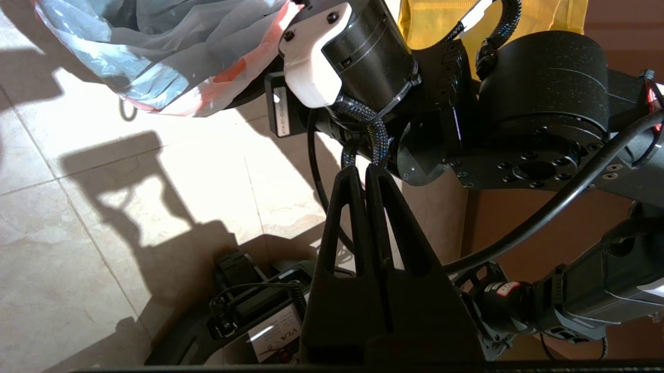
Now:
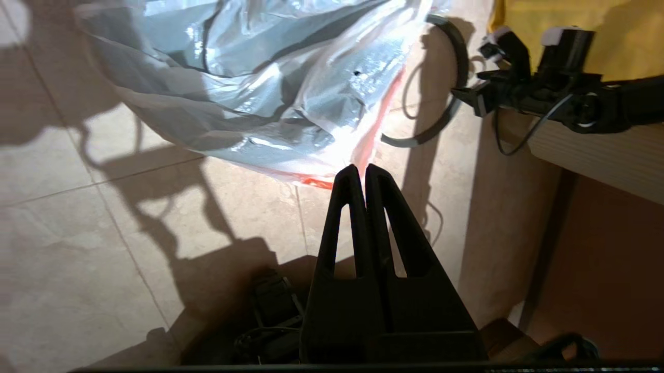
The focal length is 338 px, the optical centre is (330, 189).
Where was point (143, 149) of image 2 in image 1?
[102, 143]
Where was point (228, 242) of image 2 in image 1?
[188, 227]
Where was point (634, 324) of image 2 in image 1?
[539, 262]
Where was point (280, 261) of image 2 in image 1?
[239, 241]
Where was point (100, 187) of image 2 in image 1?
[62, 181]
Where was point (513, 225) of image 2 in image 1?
[441, 194]
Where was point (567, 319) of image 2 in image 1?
hidden
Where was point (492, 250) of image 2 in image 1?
[426, 219]
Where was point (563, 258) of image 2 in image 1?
[484, 218]
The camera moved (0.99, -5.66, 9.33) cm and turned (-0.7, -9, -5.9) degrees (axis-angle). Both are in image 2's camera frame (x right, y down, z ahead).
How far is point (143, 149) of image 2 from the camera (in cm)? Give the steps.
Same point in image 1: (102, 143)
Lens distortion: small
With the camera's turn undone = (102, 143) rotated by (0.7, 9, 5.9) degrees = (177, 124)
Shift in x = 177 - 143 = 34 px
Pixels from centre = 177 - 330 = -153 px
Depth = (focal length * move right - pixels from centre * move ahead) / shift = (338 * 0.99 - (-153) * 9.33) / 34 = (334.62 - (-1427.49)) / 34 = 1762.11 / 34 = 51.8 cm
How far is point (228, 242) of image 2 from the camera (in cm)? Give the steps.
Same point in image 1: (188, 227)
Lens distortion: small
With the camera's turn undone = (188, 227) rotated by (0.7, 9, 5.9) degrees = (244, 210)
Shift in y = 210 - 242 = -32 px
Pixels from centre = 210 - 189 = 21 px
Depth = (focal length * move down - pixels from centre * move ahead) / shift = (338 * (-5.66) - 21 * 9.33) / (-32) = (-1913.08 - 195.93) / (-32) = -2109.01 / (-32) = 65.9 cm
